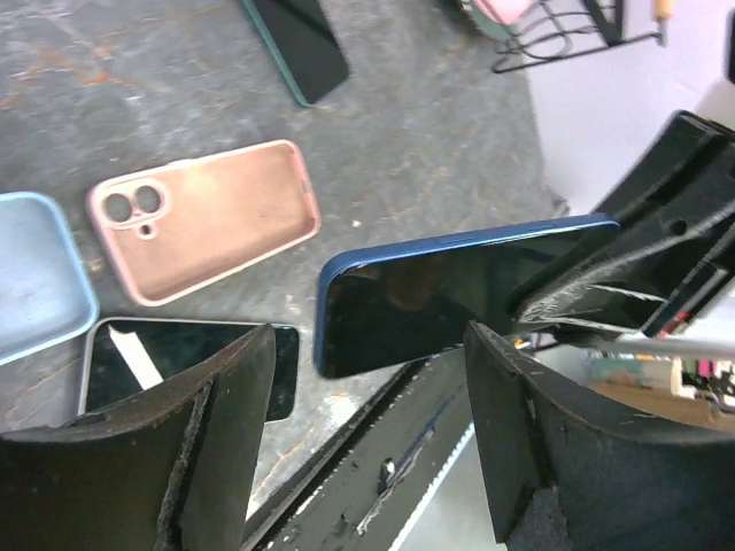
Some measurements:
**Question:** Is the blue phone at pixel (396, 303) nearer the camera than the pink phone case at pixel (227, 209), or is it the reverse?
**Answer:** The blue phone

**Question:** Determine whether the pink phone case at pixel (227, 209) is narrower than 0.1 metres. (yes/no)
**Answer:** Yes

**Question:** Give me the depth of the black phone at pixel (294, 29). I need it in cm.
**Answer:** 34.7 centimetres

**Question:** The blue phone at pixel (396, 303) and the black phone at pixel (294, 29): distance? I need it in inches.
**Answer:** 10.8 inches

